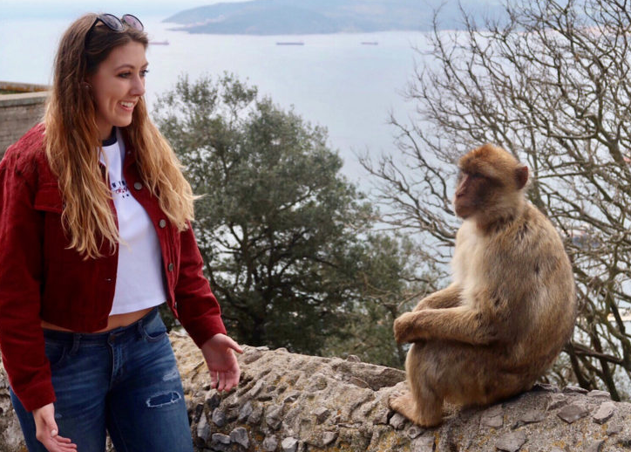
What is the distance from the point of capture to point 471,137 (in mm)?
10792

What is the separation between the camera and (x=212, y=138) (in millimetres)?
14990

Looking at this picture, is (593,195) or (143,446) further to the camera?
(593,195)

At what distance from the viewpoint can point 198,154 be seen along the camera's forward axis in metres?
15.3

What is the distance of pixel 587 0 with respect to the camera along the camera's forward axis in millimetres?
9855

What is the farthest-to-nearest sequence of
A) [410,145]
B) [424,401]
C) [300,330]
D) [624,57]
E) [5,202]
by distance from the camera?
1. [300,330]
2. [410,145]
3. [624,57]
4. [424,401]
5. [5,202]

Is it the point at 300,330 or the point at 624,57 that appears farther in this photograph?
the point at 300,330

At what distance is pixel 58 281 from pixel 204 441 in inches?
44.1

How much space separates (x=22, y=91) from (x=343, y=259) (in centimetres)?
763

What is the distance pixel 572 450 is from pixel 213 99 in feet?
46.1

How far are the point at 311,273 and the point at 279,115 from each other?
3330mm

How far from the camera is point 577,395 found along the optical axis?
2.51 m

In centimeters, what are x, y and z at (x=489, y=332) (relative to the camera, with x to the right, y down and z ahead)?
(62, 38, 259)

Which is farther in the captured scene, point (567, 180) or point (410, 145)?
point (410, 145)

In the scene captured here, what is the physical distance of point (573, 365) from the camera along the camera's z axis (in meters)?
9.33

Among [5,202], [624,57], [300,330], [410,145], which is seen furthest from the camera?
[300,330]

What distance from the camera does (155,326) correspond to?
2.33 meters

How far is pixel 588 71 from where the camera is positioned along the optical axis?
31.6 feet

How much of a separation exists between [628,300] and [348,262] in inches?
236

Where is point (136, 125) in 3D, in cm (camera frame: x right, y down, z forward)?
(-58, -32, 233)

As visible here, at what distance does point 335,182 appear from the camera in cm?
1476

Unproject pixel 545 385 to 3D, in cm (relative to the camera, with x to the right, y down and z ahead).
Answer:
(84, 58, 265)

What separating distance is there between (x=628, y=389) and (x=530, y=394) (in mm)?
9899
